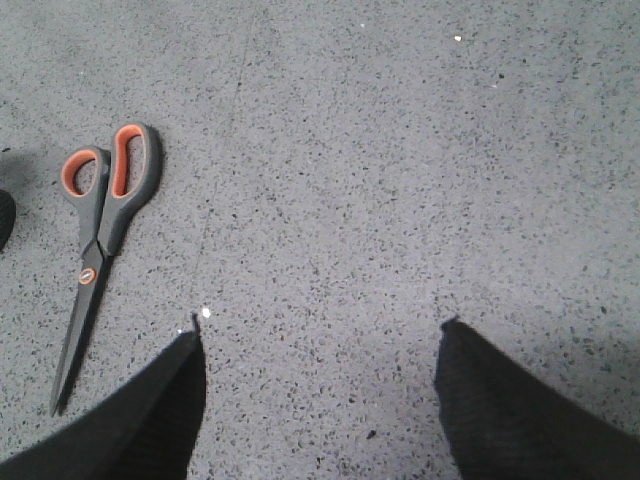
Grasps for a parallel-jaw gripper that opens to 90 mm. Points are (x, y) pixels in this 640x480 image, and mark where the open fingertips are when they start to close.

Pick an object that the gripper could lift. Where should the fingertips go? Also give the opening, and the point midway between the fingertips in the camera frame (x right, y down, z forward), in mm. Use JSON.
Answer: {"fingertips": [[74, 233], [171, 177]], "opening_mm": 75, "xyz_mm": [-137, -16, 335]}

